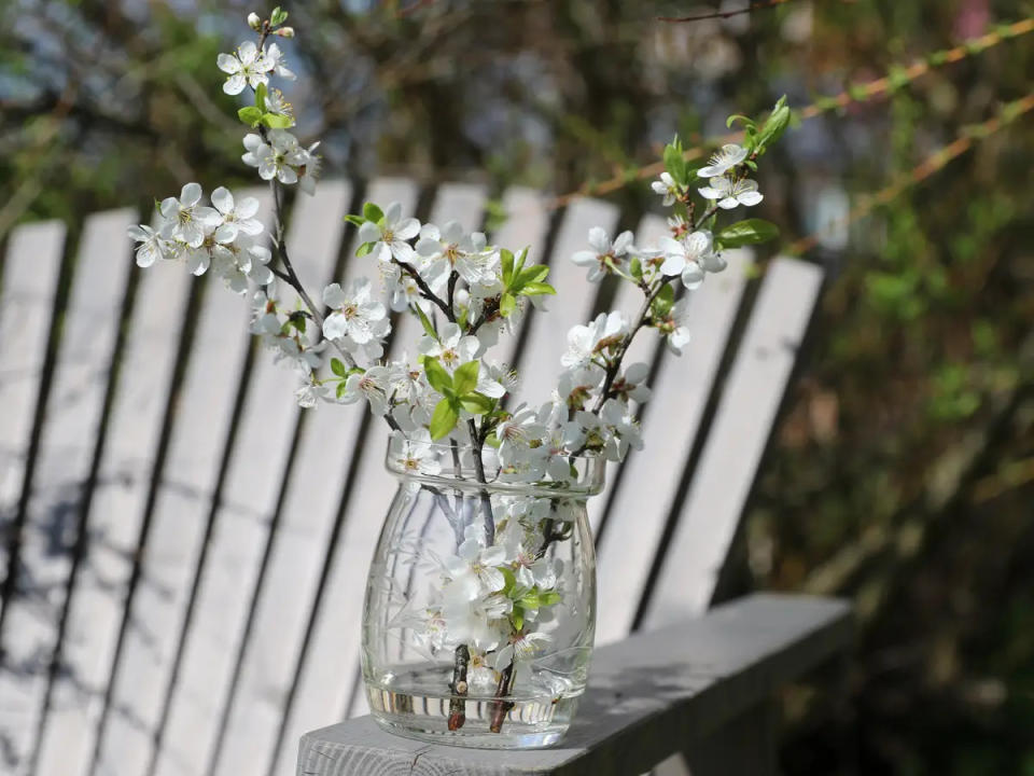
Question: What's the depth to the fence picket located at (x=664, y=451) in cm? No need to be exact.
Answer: 107 cm

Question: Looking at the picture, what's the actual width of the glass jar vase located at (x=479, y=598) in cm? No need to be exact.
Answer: 8 cm

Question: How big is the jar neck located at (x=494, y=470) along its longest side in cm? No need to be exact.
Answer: 8 cm

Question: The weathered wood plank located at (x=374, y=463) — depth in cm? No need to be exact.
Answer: 112 cm

